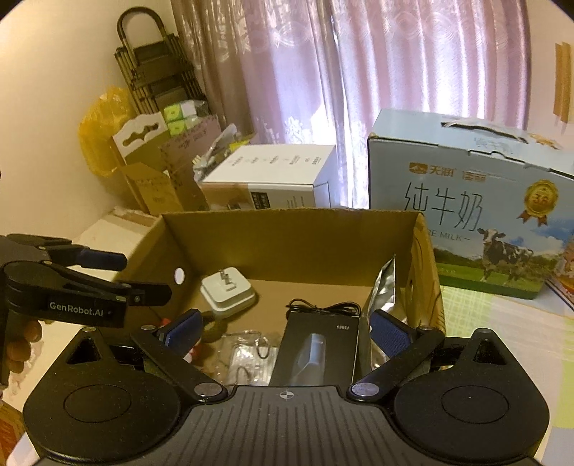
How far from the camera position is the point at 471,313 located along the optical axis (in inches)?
11.09

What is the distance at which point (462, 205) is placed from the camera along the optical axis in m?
0.237

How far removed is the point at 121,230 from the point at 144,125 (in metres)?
0.549

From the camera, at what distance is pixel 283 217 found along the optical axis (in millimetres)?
299

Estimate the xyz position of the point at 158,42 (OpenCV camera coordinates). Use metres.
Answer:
(-0.816, -1.315, 1.189)

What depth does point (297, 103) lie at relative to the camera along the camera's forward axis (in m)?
1.231

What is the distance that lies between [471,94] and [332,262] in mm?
1061

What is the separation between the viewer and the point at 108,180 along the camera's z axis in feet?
4.258

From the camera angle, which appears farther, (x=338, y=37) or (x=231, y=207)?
(x=338, y=37)

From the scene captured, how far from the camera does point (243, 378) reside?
0.271m

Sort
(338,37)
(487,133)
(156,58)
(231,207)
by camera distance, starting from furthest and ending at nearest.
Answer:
(156,58)
(338,37)
(231,207)
(487,133)

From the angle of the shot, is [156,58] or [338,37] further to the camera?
[156,58]

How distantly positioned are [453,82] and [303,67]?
694 millimetres

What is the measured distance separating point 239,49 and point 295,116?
514 millimetres

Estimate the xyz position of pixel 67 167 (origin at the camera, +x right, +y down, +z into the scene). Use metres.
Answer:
(-1.201, -0.443, 1.065)

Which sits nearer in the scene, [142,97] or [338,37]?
[338,37]

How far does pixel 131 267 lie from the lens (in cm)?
28.9

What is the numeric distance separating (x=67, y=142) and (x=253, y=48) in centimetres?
112.3

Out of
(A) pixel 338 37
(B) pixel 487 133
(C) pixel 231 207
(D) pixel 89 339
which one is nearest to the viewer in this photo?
(D) pixel 89 339

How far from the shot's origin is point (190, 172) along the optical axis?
1020mm

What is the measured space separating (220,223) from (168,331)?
24.9 cm

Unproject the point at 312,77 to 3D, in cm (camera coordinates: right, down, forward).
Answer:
(12.6, -81.4, 109.7)

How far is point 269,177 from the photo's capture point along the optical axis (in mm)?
353
